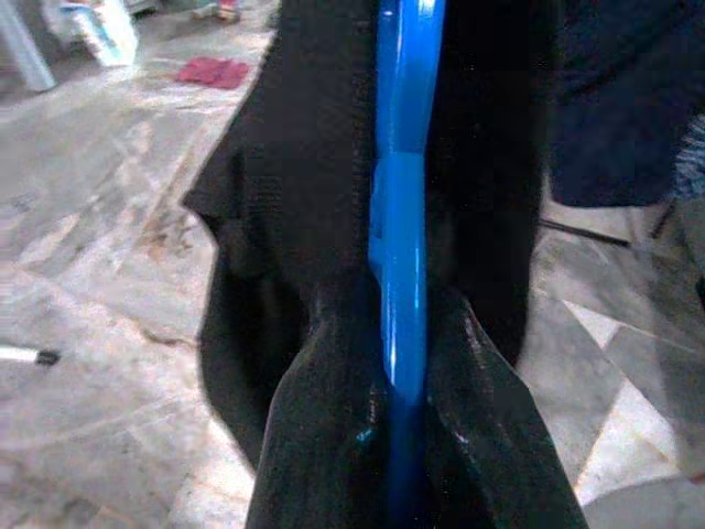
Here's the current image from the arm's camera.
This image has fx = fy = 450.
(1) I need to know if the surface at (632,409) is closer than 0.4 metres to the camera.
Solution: no
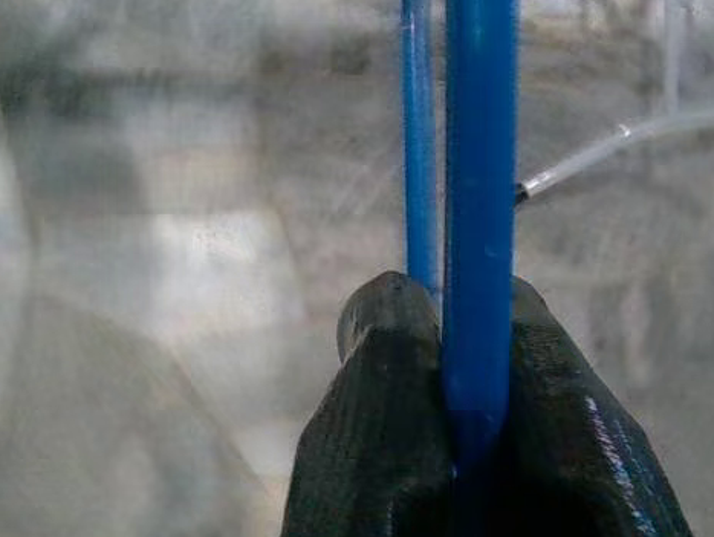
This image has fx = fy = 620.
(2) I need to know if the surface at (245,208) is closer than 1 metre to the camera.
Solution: yes
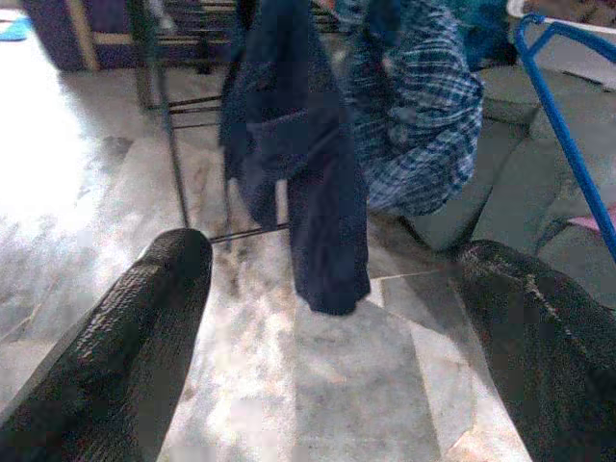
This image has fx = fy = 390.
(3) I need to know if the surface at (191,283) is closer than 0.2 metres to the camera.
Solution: yes
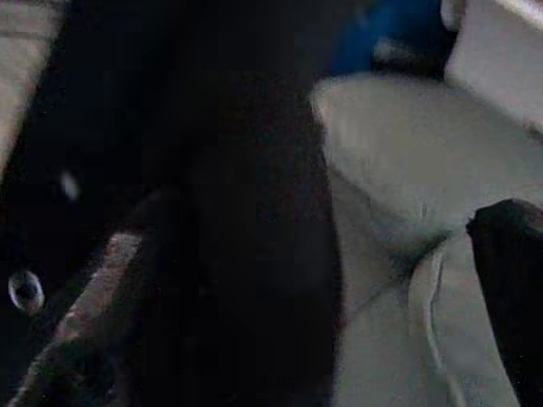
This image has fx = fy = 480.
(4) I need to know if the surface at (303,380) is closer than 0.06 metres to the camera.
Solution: no
